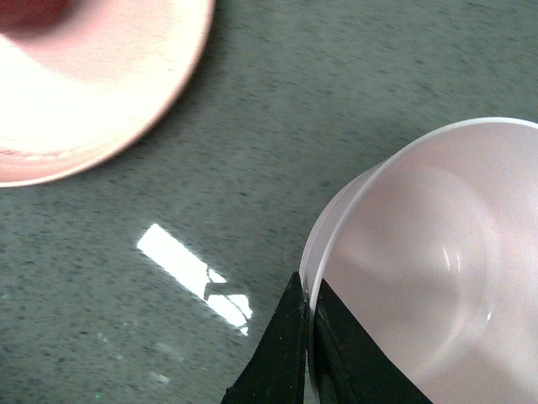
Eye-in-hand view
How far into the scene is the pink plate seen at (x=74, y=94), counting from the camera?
7.8 inches
